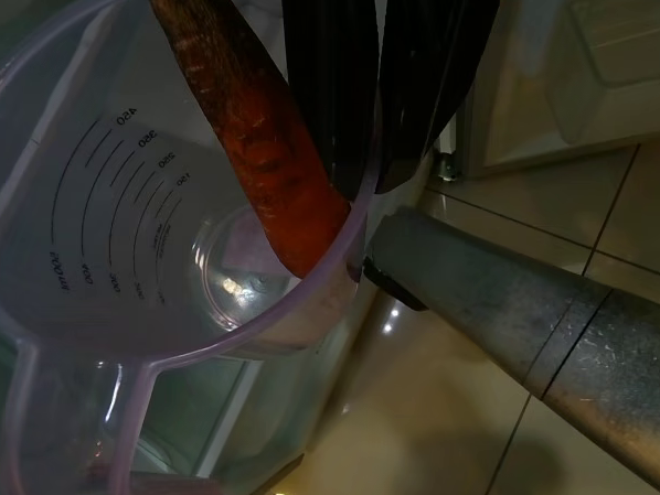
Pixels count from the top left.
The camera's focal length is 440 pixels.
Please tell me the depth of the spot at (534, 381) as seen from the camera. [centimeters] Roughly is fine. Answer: 25 cm.
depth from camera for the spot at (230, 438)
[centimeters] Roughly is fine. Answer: 42 cm.
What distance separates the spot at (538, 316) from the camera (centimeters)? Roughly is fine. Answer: 25 cm.
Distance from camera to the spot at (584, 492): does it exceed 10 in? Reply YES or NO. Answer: YES.
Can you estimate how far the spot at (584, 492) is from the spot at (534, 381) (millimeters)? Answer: 474 mm.
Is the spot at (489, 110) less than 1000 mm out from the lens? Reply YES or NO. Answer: YES.
